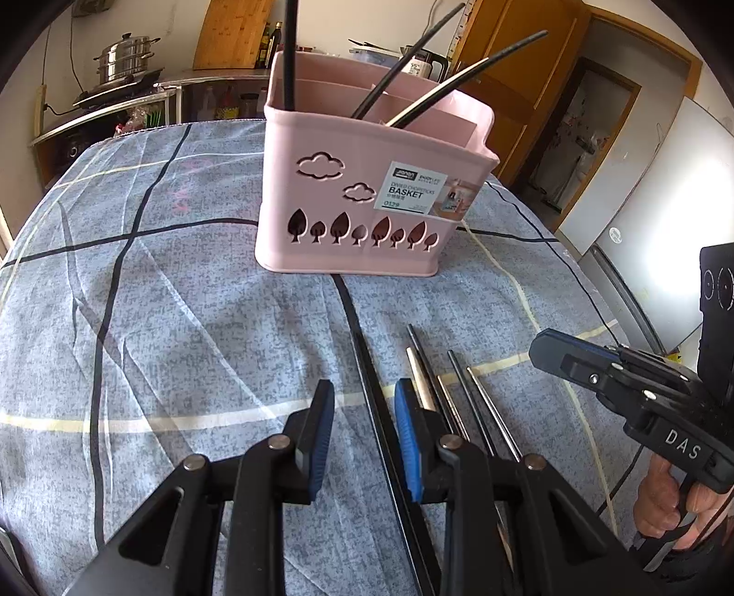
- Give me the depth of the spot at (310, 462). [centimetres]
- The distance from the camera to the spot at (310, 462) is 6.9 centimetres.
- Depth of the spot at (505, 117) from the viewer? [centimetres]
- The spot at (505, 117) sits 122.0 centimetres from the camera.
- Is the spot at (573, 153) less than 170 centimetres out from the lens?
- Nope.
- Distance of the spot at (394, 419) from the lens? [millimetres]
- From the lens, the spot at (394, 419) is about 140 millimetres away.
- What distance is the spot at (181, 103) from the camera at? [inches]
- Seen from the camera, the spot at (181, 103) lies at a depth of 26.8 inches.
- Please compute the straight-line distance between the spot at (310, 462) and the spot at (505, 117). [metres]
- The spot at (310, 462) and the spot at (505, 117) sit about 1.762 metres from each other.
